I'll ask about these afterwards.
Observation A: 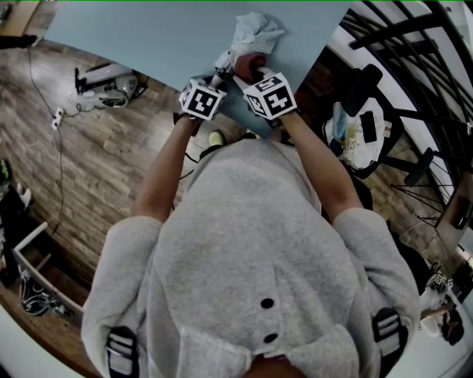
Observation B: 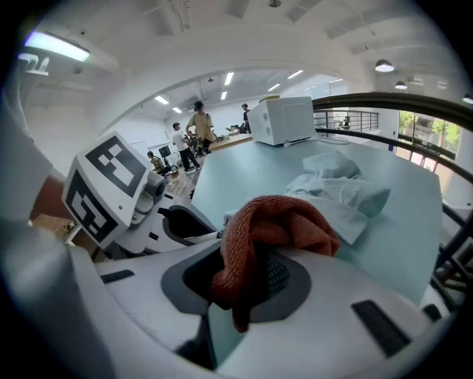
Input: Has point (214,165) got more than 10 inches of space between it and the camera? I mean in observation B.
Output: yes
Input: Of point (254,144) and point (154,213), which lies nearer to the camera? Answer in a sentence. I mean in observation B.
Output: Point (154,213) is closer.
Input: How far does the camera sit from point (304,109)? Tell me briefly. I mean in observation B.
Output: About 20 inches from the camera.
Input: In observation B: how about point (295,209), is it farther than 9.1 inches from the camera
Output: no
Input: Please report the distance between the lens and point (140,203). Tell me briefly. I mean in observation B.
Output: Maybe 4 inches.
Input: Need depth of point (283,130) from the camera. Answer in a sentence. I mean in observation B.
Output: The depth is 21 inches.
